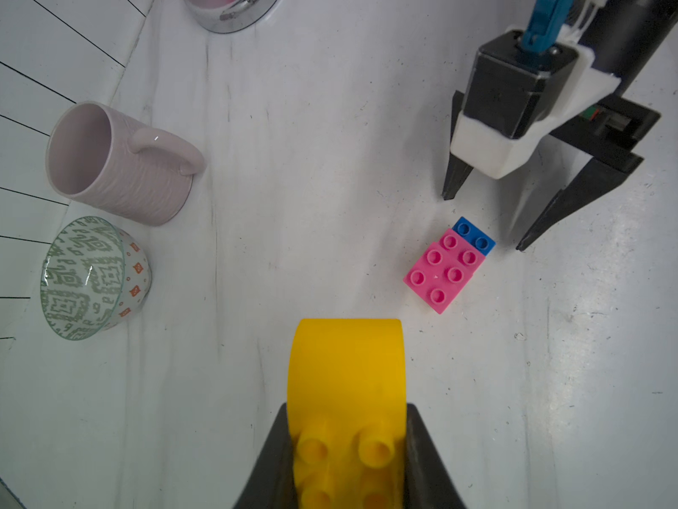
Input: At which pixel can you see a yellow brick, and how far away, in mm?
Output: 347,374, 74 millimeters
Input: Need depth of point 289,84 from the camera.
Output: approx. 318 millimeters
